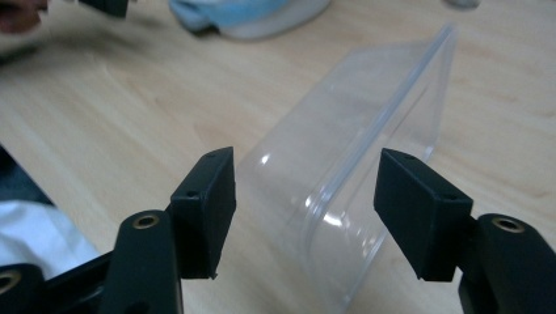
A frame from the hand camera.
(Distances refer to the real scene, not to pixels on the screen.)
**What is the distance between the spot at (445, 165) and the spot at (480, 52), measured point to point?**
184 mm.

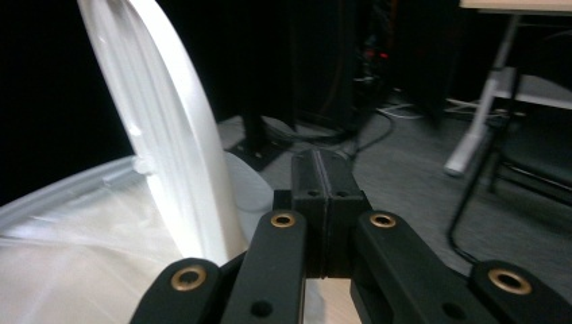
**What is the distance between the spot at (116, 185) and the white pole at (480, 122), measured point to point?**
1697 mm.

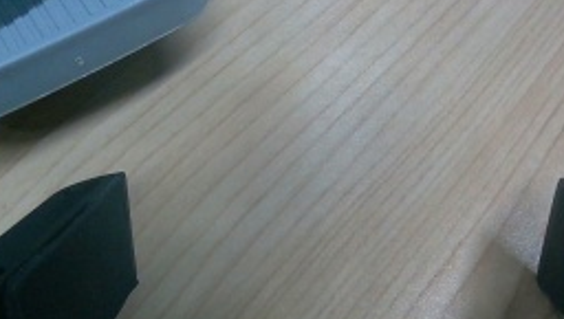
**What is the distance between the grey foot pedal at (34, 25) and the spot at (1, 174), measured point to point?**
40 mm.

